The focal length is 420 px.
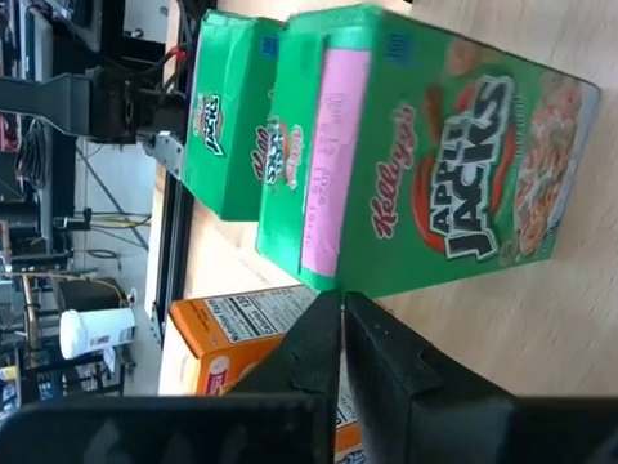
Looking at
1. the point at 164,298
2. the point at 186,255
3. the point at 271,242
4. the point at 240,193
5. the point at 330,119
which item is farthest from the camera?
the point at 164,298

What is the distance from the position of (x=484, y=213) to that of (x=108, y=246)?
16.191 ft

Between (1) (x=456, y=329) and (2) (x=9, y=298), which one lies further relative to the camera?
(2) (x=9, y=298)

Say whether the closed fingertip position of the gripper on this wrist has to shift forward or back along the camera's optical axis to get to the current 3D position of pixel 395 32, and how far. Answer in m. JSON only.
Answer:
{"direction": "back", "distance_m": 0.018}

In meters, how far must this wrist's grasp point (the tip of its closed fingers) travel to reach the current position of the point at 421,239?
0.03

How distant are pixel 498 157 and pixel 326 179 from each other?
0.208ft

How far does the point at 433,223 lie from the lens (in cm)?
12.4

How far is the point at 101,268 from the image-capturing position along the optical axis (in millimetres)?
4708

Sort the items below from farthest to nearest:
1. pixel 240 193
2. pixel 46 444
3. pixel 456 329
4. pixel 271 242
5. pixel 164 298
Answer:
pixel 164 298, pixel 456 329, pixel 240 193, pixel 271 242, pixel 46 444

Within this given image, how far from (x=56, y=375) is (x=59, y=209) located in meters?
3.86

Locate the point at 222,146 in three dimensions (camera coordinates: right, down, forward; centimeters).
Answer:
(-3.2, -3.1, 15.2)

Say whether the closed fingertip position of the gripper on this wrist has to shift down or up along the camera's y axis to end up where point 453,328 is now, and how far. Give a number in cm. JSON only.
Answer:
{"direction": "down", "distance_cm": 3.0}

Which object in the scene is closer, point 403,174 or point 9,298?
point 403,174

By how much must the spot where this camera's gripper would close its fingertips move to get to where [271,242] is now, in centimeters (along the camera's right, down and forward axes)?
(-2.0, -1.7, 1.3)

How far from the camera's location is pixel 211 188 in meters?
0.16

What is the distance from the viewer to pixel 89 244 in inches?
196.47

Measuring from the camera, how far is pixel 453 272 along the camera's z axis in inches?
5.53

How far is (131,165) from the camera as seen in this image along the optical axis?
3.71 meters

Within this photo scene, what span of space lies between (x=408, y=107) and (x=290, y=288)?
160 millimetres

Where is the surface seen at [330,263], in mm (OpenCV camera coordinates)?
(5, 8, 107)

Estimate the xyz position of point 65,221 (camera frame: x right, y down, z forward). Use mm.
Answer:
(-591, -27, 997)

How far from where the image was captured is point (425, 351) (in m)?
0.07

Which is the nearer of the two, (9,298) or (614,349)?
(614,349)

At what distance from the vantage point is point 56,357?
404.9 centimetres

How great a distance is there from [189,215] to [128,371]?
168.13 inches

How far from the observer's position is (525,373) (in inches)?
7.37

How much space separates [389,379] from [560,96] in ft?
0.41
